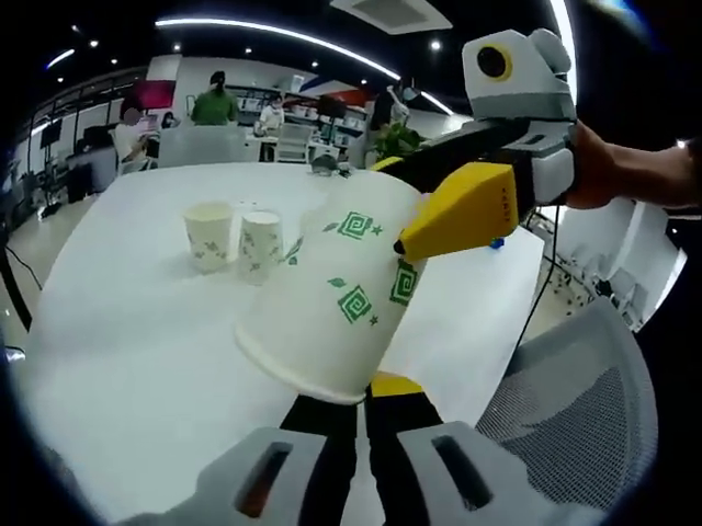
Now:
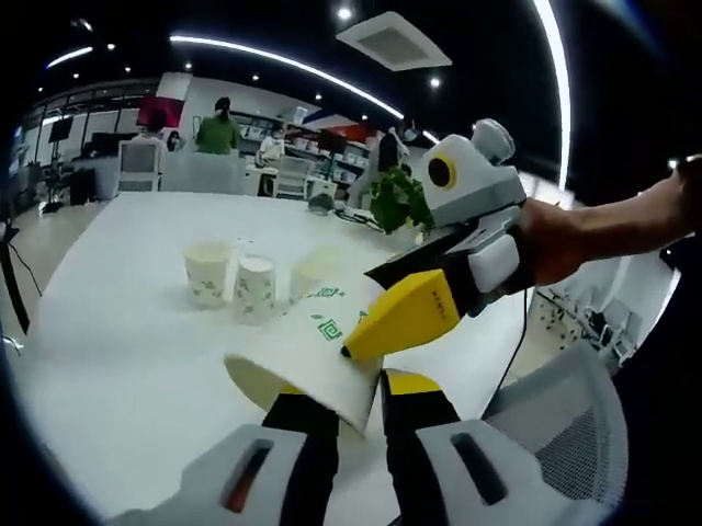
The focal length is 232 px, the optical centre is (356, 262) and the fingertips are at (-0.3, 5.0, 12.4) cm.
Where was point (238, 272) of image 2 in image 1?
[242, 227]
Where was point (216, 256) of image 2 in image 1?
[218, 214]
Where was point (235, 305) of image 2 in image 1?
[240, 263]
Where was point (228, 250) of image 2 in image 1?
[231, 209]
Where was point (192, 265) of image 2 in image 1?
[193, 227]
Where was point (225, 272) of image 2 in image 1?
[228, 232]
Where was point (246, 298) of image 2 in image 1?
[252, 255]
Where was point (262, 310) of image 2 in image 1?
[270, 266]
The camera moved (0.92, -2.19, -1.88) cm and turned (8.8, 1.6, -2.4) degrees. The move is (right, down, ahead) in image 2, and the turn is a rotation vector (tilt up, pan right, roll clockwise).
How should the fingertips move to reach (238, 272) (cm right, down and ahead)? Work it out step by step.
In image 1: (242, 227)
Lens distortion: too large to triangulate
Estimated depth ≈ 28.2 cm
Right of the camera ≈ -15.8 cm
Down from the camera ≈ 1.3 cm
Offset = (right, down, depth) - fingertips = (-15.8, 1.3, 28.2) - (-0.3, 5.0, 12.4) = (-15.5, -3.7, 15.8) cm
Would the fingertips close on that exact spot? no
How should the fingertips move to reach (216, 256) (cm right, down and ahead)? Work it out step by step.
In image 1: (218, 214)
Lens distortion: too large to triangulate
Estimated depth ≈ 28.2 cm
Right of the camera ≈ -19.5 cm
Down from the camera ≈ -0.8 cm
Offset = (right, down, depth) - fingertips = (-19.5, -0.8, 28.2) - (-0.3, 5.0, 12.4) = (-19.2, -5.8, 15.8) cm
Would the fingertips close on that exact spot? no
